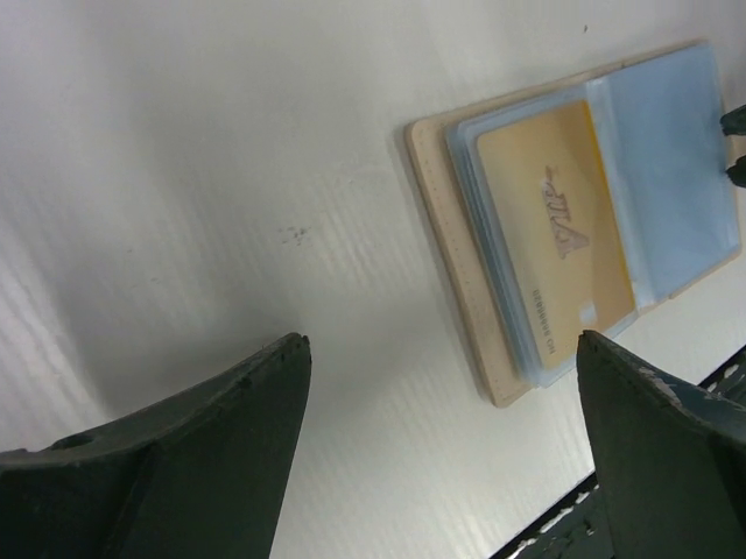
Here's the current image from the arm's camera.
Operator: Distance of the gold card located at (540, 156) from the gripper fingertips?
a) 73 mm b) 117 mm
Robot: a)
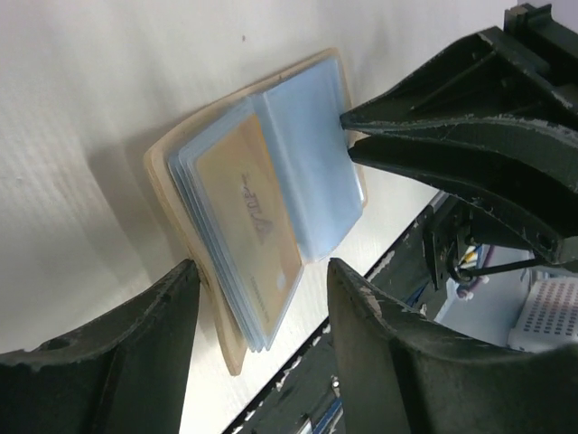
Operator: Distance of the gold card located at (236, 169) from the gripper fingertips?
a) 26 mm b) 40 mm
Robot: b)
